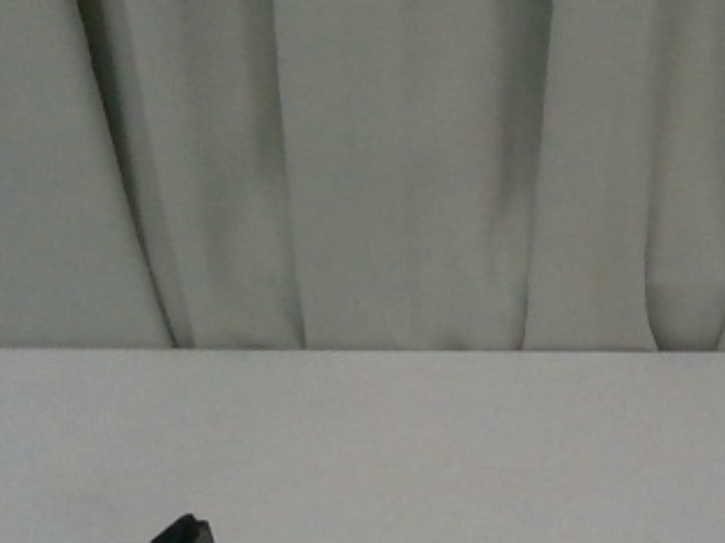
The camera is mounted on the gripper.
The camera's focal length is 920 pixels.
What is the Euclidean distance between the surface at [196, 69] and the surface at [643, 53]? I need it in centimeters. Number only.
23.5

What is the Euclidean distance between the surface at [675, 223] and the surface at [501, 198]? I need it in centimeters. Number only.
10.4

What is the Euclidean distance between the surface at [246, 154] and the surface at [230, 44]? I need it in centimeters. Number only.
6.5

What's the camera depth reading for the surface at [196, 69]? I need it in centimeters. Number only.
50.6

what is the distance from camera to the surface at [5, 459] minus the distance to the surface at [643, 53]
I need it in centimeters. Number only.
8.4

